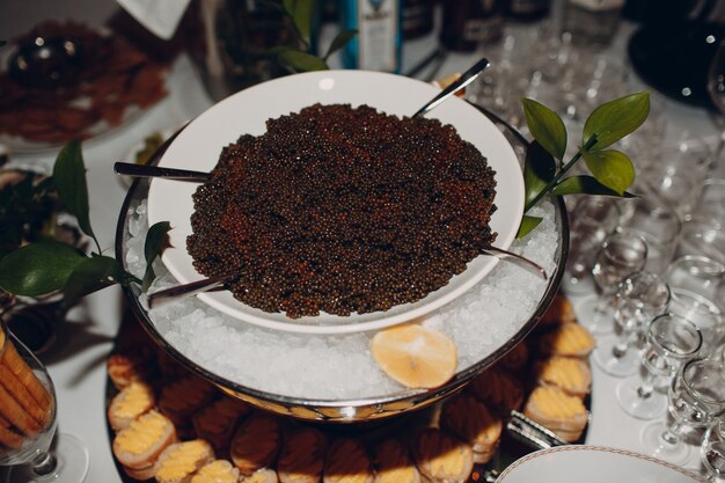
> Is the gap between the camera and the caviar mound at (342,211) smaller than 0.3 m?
No
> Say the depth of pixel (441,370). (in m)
0.640 m
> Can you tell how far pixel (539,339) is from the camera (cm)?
84.9 cm
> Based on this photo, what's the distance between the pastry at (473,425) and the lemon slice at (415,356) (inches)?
6.4 in
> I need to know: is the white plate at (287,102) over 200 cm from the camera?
No
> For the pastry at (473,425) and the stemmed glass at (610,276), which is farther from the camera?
The stemmed glass
